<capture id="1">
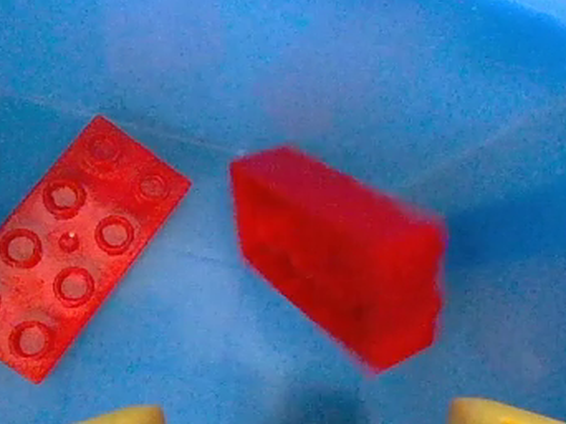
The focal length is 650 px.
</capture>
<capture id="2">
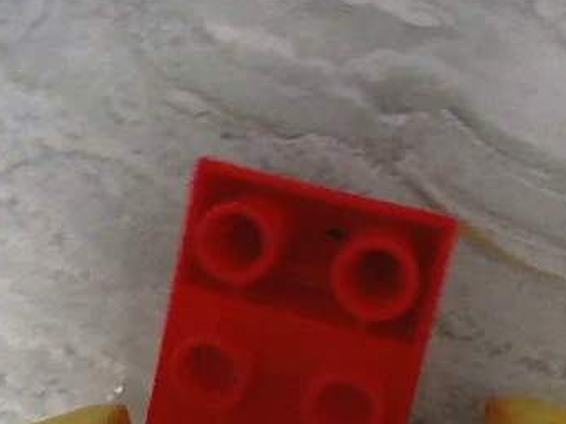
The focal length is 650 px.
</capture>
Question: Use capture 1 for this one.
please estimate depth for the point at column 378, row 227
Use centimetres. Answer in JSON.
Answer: {"value_cm": 11.9}

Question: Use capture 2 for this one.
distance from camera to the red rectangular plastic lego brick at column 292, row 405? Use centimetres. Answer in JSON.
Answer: {"value_cm": 7.9}

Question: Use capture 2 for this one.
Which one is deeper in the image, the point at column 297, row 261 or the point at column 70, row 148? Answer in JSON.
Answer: {"value": "point at column 70, row 148"}

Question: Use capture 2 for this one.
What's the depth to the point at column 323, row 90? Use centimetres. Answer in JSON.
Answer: {"value_cm": 9.2}

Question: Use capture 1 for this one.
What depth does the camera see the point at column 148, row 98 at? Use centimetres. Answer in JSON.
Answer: {"value_cm": 16.7}

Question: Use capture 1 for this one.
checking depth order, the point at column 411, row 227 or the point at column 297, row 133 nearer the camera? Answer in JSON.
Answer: {"value": "point at column 411, row 227"}

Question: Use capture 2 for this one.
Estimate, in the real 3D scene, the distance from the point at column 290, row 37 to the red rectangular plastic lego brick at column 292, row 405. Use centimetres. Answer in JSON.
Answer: {"value_cm": 5.0}

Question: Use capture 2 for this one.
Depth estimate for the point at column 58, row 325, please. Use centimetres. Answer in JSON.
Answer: {"value_cm": 10.6}

